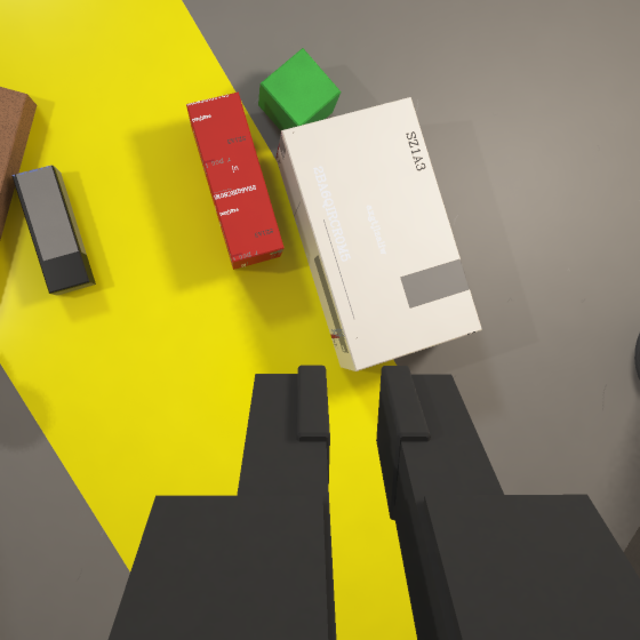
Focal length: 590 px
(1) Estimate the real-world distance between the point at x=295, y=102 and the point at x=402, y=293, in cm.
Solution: 15.0 centimeters.
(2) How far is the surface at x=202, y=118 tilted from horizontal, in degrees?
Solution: 0 degrees.
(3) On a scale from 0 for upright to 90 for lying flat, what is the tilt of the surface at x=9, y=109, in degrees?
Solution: 90 degrees.
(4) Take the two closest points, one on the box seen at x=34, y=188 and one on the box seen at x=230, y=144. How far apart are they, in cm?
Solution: 9.6 centimeters.
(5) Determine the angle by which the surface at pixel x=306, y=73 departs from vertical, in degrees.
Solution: 90 degrees.
